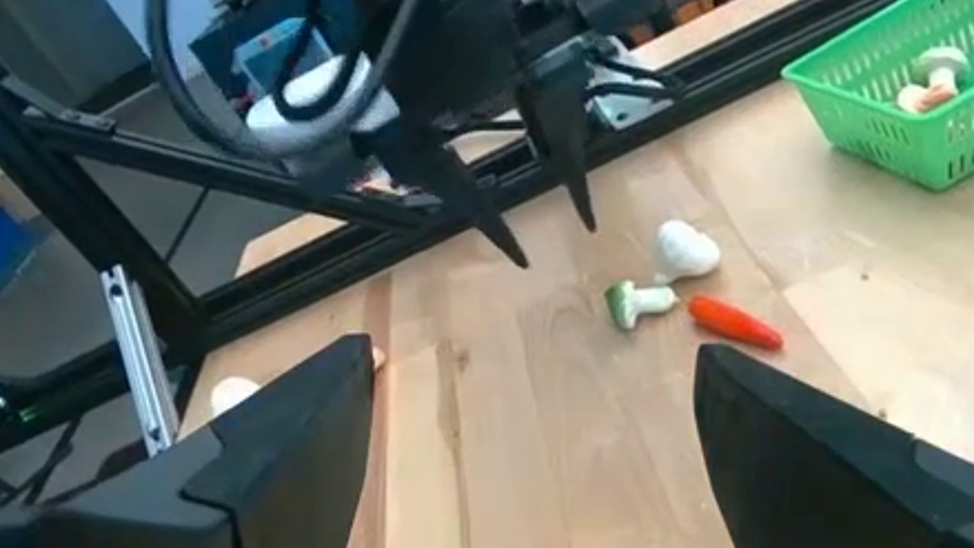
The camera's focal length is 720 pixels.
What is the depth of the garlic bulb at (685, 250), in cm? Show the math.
True span: about 3.3 cm
Endpoints: (658, 252), (717, 248)
Span in the image = sqrt((717 - 658)^2 + (252 - 248)^2) = 59 px
Depth = focal length * true span / span in the image = 720 * 3.3 / 59 = 40.3 cm
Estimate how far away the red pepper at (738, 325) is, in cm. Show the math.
True span: about 5.1 cm
Endpoints: (689, 304), (782, 344)
Span in the image = sqrt((782 - 689)^2 + (344 - 304)^2) = 101 px
Depth = focal length * true span / span in the image = 720 * 5.1 / 101 = 36.4 cm
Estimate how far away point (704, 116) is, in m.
0.550
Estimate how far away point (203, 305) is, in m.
0.637
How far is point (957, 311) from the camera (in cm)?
31.5
